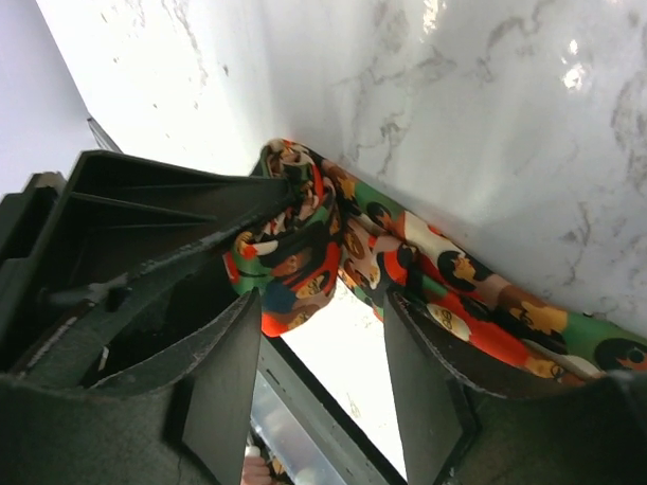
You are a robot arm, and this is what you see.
Is the surface at (323, 118) farther from the camera than the surface at (339, 65)? yes
Is the surface at (258, 78) farther from the camera than the surface at (407, 353)? yes
Is the surface at (204, 158) farther from the camera than the surface at (155, 113)? no
